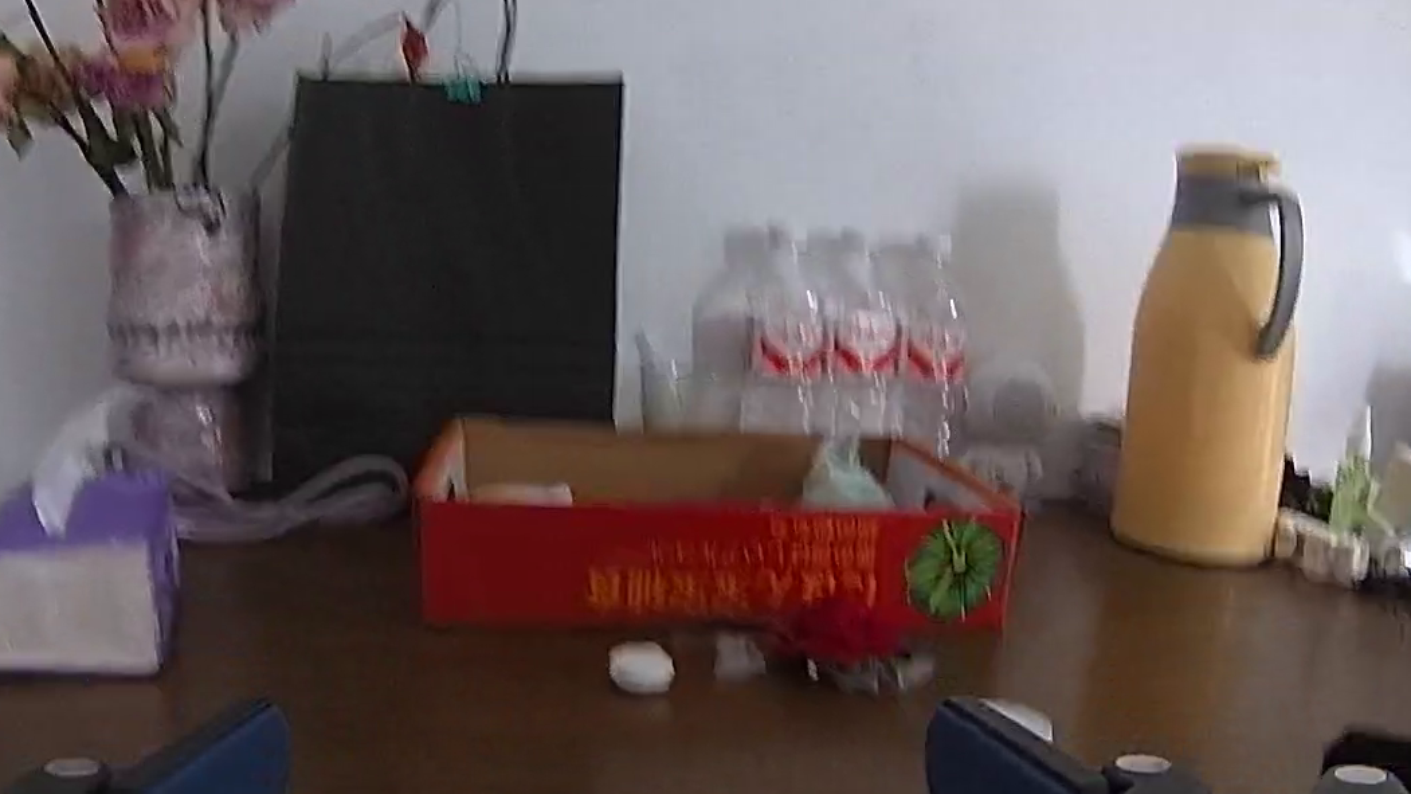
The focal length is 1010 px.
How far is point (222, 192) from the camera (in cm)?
69.0
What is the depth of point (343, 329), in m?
0.70
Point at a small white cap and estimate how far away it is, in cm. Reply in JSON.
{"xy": [645, 669], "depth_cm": 44.3}
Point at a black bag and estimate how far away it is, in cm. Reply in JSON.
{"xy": [454, 259], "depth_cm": 70.3}
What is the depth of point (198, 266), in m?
0.69
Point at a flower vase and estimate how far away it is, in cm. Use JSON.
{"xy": [181, 313], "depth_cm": 69.1}
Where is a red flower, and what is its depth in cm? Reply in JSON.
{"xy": [850, 636], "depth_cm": 44.8}
